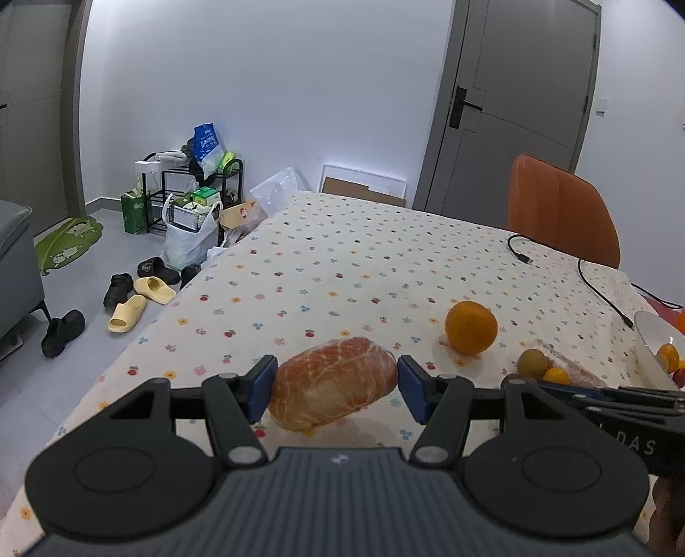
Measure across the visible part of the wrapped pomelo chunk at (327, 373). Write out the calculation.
True size ≈ 3.3 cm
Edges: (316, 346), (345, 416)
Size in pixels = √((345 - 316)² + (416 - 346)²) = 76 px
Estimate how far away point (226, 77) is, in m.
1.461
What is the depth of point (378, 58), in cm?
132.3
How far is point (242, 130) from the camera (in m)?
1.619
